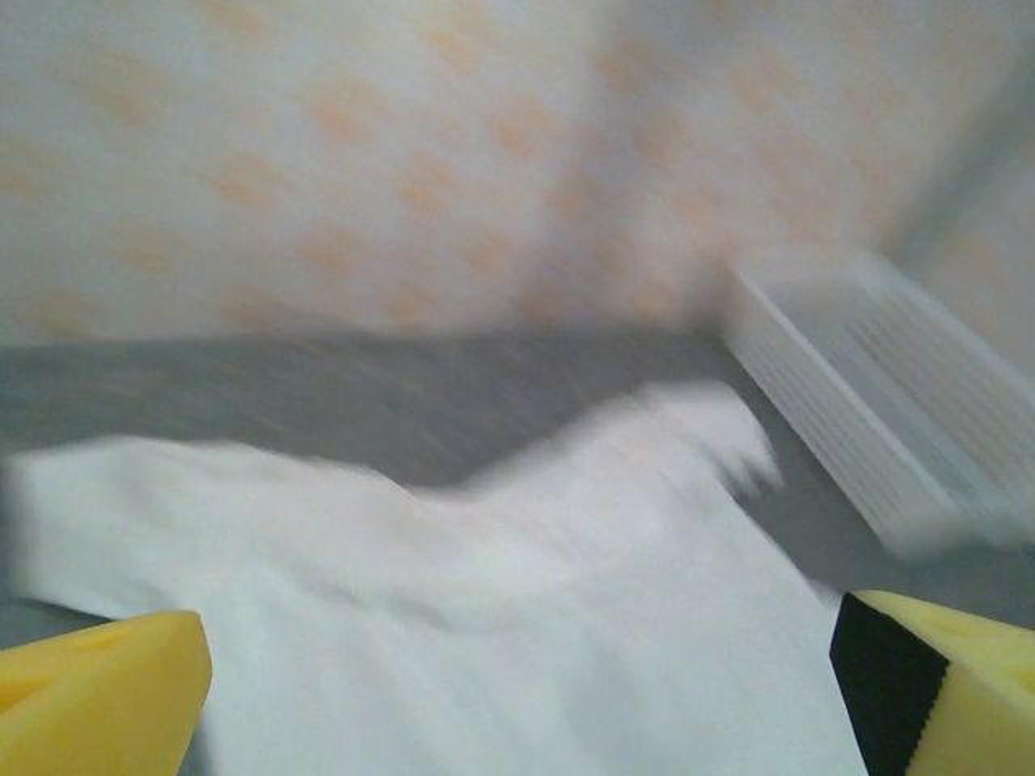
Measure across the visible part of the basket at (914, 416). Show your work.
Real span ≈ 38.6 cm
Edge pixels: (791, 254), (1019, 544)
Span in pixels = √((1019 - 791)² + (544 - 254)²) = 369 px
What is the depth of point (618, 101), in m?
0.529
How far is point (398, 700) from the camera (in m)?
0.402
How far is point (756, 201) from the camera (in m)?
0.669
